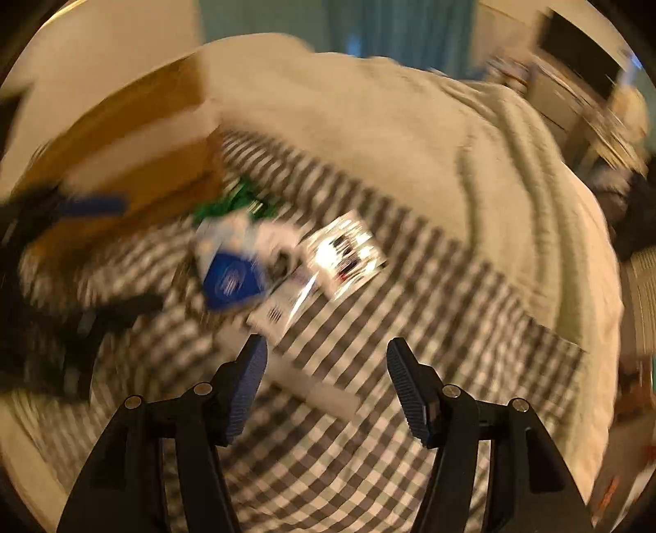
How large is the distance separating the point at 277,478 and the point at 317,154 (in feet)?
0.944

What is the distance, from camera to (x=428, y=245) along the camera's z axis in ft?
0.706

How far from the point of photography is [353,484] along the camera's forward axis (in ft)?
0.450

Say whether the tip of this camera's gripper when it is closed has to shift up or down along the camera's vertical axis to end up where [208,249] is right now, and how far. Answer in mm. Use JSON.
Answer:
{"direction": "up", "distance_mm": 56}

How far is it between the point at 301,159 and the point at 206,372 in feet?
0.701

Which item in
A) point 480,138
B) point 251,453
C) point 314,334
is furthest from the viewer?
point 480,138

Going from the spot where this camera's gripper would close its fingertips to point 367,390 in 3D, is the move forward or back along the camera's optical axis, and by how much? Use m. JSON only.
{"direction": "forward", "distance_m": 0.048}

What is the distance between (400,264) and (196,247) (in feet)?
0.574

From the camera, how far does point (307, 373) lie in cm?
17.5

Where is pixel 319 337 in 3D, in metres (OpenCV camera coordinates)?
(-0.007, 0.049, 0.190)

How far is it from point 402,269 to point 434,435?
0.167m

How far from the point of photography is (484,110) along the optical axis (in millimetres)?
343

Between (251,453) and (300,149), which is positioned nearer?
(251,453)

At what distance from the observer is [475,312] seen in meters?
0.192

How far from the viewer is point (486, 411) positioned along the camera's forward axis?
0.065 metres

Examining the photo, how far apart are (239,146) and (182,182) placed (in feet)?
0.296

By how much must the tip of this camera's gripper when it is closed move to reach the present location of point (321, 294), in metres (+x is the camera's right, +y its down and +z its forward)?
(-0.007, -0.019, 0.073)

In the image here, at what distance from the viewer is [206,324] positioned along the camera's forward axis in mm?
174

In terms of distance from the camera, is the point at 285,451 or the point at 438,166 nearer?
the point at 285,451

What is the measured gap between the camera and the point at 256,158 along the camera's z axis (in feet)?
0.792

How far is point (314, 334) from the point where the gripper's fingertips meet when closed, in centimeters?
6.3

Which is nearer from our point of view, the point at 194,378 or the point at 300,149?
the point at 194,378

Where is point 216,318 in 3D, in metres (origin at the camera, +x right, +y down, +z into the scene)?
(-0.085, 0.034, 0.178)

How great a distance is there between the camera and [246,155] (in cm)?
24.3

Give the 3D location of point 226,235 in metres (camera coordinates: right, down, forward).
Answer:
(-0.081, -0.030, 0.188)

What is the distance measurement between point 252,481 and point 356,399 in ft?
0.327

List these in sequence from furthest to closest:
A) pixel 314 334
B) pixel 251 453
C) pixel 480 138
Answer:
1. pixel 480 138
2. pixel 314 334
3. pixel 251 453
